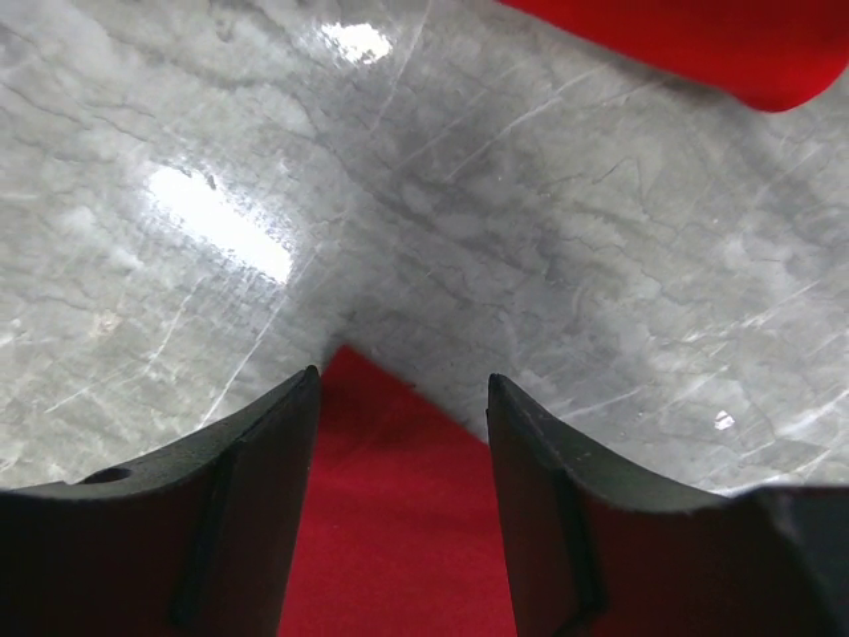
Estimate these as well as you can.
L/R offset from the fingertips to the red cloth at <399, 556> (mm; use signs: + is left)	2
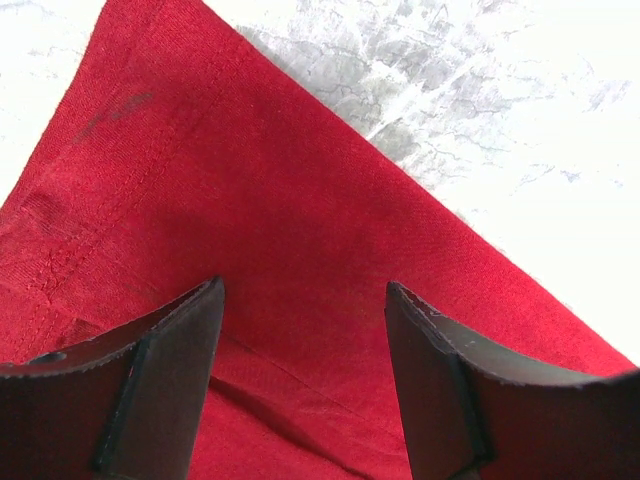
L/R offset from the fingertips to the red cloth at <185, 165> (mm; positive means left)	40
